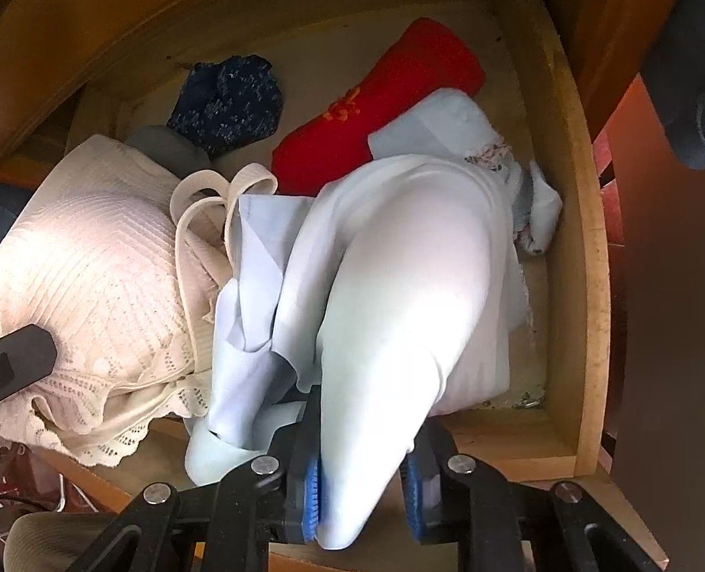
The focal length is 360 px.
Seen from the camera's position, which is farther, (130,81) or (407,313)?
(130,81)

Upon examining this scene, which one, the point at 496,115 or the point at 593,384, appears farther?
the point at 496,115

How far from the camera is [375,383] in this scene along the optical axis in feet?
0.272

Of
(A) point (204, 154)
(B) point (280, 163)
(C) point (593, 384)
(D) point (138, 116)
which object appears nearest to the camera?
(C) point (593, 384)

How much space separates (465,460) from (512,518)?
22 millimetres

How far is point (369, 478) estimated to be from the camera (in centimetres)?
7.8

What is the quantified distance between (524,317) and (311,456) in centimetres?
13.9

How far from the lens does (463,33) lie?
0.196 metres

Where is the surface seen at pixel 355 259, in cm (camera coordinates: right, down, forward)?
(0.1, -0.7, 9.4)

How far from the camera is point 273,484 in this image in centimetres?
7.2

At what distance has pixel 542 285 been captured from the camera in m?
0.177

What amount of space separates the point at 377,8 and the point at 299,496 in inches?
11.37

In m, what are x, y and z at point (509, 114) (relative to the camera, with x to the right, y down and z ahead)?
(0.095, -0.106, 0.186)

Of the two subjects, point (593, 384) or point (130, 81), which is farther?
point (130, 81)

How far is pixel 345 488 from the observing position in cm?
7.7

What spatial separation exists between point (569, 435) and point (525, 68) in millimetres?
193

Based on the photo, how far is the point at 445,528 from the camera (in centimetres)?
6.3

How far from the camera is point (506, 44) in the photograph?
0.615 feet

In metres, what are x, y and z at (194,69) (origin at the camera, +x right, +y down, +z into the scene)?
(-0.122, -0.169, 0.221)

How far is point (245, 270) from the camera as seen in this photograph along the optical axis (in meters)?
0.110

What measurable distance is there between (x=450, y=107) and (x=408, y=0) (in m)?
0.138

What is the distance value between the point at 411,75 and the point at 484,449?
0.173 meters

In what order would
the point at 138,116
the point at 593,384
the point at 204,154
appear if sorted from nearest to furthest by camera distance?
the point at 593,384 → the point at 204,154 → the point at 138,116
